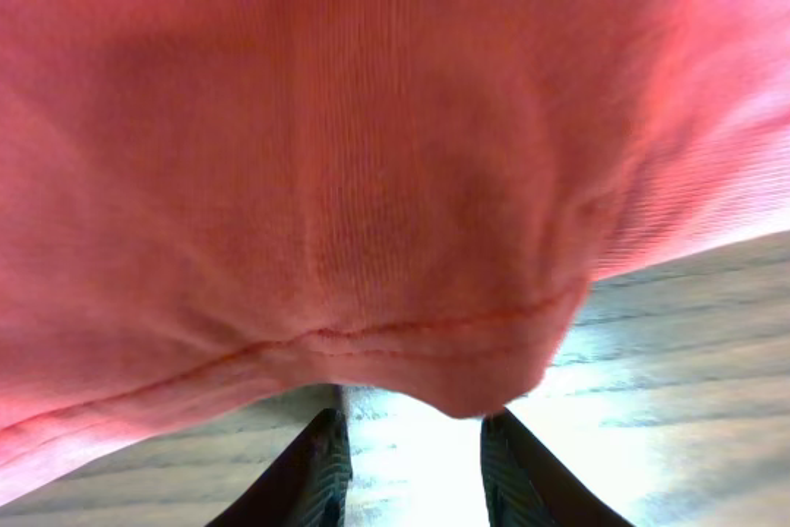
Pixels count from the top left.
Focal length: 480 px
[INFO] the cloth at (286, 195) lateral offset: left by 0.8 inches
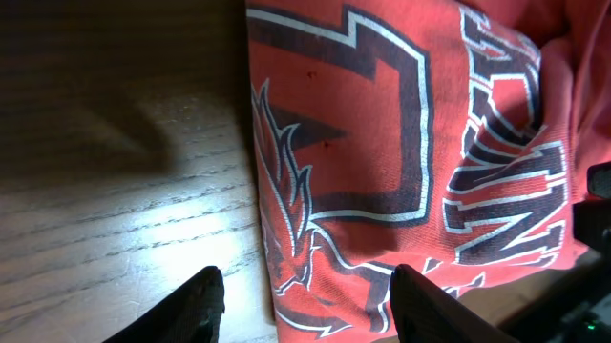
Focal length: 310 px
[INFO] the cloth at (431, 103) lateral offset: right by 1.6 inches
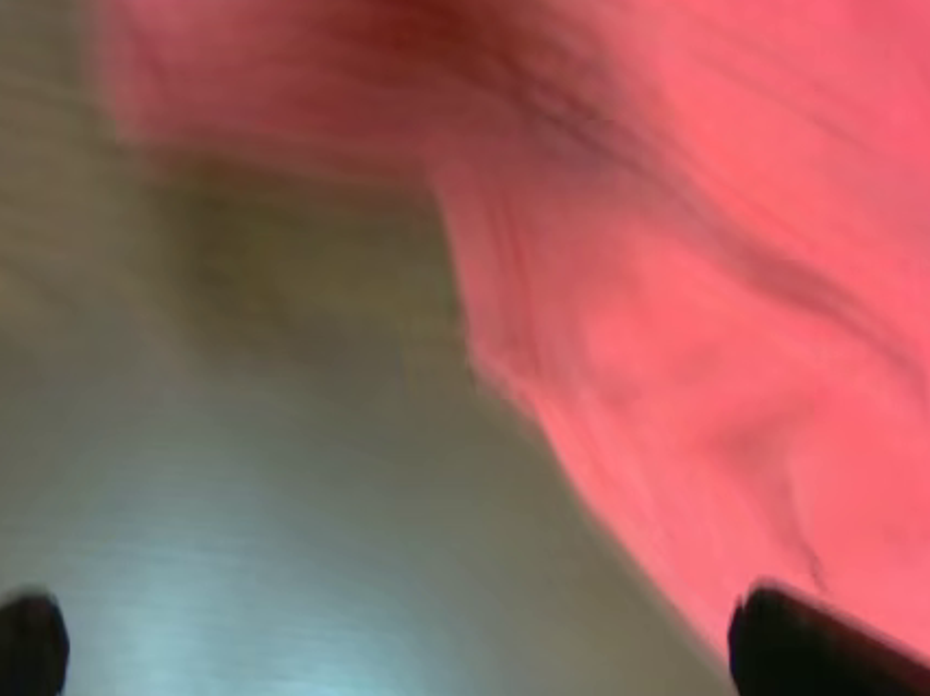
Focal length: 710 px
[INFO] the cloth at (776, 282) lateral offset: right by 5.5 inches
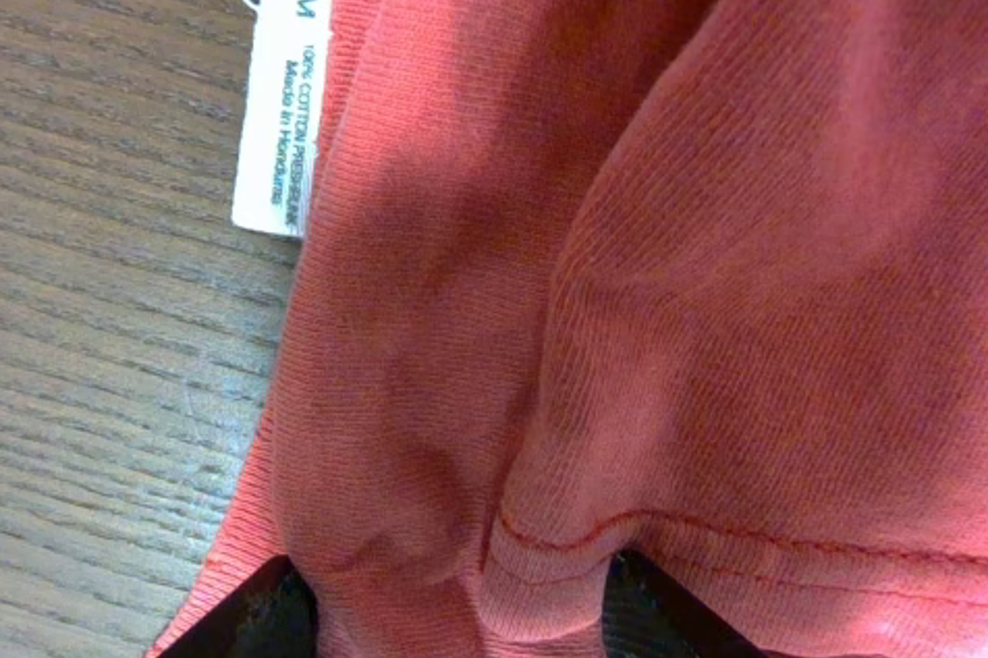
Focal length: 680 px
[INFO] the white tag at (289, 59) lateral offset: left by 0.8 inches
